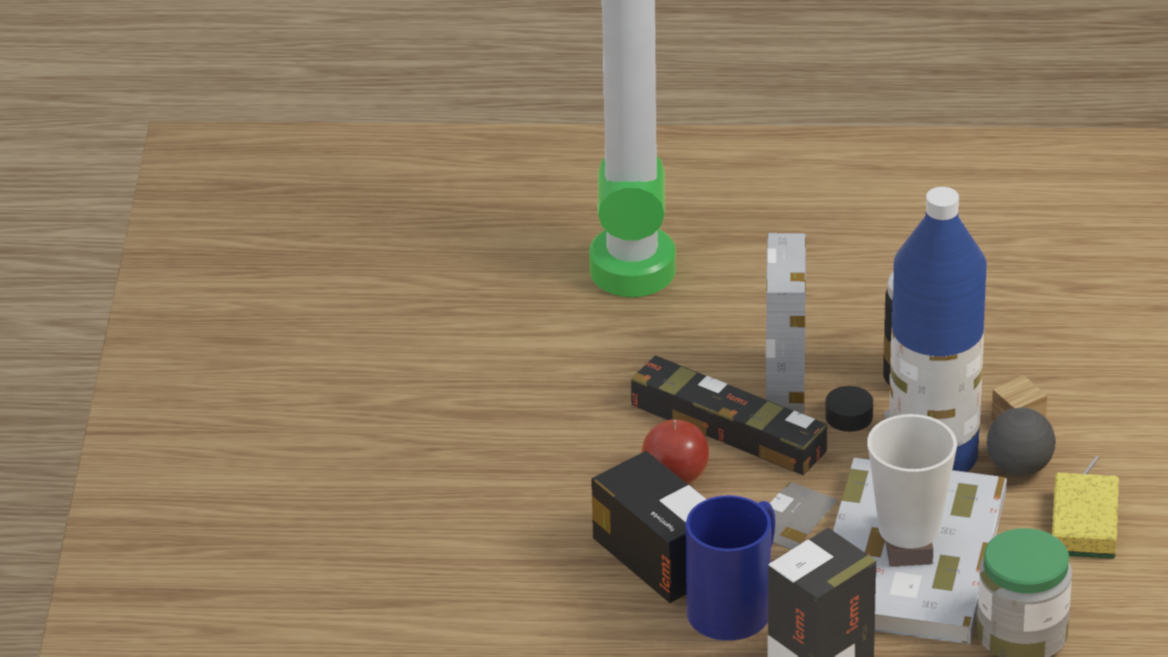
### Quick check: how far is the card at (797, 513) from the mug at (728, 566)? Use cm.
21 cm

### How far away does the cylinder at (849, 409) sit from the point where this was shot? Use cm.
429 cm

### depth of the mug at (728, 566)
Use cm.
400 cm

### How far do you reckon the cylinder at (849, 409) is from the box at (730, 414)? Use cm.
12 cm

### Give an estimate of the distance between pixel (996, 648) and pixel (773, 592). Use cm.
22 cm

### Who's farther from the camera here, the box at (730, 414) or pixel (892, 18)?
Pixel (892, 18)

### Estimate the real-world distance between pixel (338, 418) and pixel (589, 448). Use cm.
25 cm

